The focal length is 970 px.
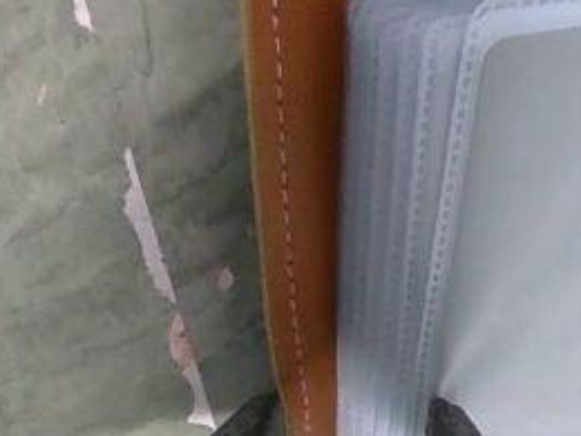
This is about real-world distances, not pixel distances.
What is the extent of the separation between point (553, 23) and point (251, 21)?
0.035 meters

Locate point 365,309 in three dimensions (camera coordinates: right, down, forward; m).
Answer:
(0.011, 0.013, 0.134)

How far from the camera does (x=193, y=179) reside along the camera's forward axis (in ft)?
0.431

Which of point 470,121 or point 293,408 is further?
point 293,408

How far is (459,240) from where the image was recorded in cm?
12.4

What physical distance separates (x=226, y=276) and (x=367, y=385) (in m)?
0.026

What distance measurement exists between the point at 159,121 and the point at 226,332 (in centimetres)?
3.6

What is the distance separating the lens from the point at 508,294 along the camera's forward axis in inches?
5.24

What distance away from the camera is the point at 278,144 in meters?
0.125

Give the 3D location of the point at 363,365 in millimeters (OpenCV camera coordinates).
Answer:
(11, 22, 140)

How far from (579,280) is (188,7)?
67mm

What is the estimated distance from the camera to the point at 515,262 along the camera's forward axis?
130 millimetres

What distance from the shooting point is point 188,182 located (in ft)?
0.432

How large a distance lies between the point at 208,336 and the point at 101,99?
41 millimetres

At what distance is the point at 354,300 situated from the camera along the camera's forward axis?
13.5 centimetres

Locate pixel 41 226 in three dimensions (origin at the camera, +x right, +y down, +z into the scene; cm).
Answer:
(-3.1, 0.1, 12.7)

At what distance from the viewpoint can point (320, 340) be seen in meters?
0.143

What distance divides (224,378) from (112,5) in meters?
0.061

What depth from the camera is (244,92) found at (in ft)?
0.418
